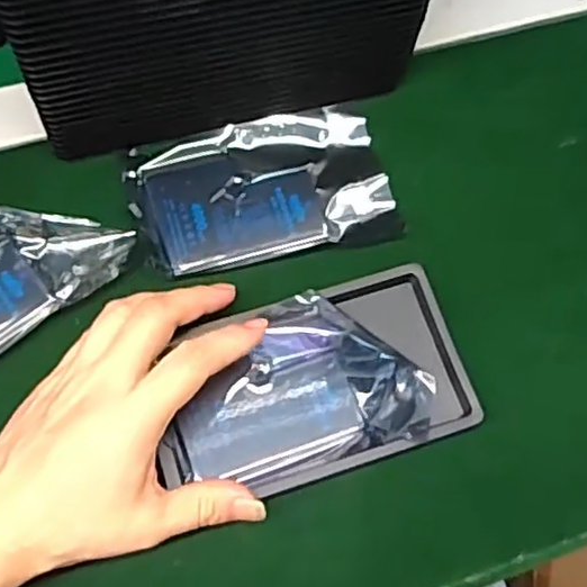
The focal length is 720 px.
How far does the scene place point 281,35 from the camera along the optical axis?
0.382 metres

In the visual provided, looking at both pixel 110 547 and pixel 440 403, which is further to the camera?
pixel 440 403

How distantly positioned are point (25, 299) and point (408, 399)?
8.09 inches

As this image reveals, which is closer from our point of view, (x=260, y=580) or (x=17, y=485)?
(x=17, y=485)

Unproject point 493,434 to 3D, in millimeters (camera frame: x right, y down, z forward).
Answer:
(102, 72, 370)

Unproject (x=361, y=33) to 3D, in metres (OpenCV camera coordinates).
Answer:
(0.037, -0.142, 0.398)

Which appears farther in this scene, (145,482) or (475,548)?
(475,548)

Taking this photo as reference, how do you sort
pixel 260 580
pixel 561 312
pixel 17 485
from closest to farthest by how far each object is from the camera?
1. pixel 17 485
2. pixel 260 580
3. pixel 561 312

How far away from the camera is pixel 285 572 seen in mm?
347

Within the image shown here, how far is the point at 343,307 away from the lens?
0.387 meters

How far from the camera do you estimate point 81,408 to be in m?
0.310

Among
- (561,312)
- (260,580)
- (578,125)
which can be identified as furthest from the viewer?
(578,125)

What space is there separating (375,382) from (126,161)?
0.615ft

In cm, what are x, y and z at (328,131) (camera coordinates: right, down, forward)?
(2.1, -9.6, 42.7)

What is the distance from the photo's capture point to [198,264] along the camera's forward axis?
15.43 inches

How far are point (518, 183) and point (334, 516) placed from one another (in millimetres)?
222

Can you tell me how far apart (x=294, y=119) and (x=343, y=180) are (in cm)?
4.7

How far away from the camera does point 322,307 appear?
37.9 cm

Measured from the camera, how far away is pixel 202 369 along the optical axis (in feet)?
1.051

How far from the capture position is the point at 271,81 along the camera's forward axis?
0.406m

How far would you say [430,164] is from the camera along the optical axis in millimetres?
431

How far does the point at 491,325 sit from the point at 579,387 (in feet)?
0.183

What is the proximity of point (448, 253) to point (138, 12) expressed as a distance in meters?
0.204
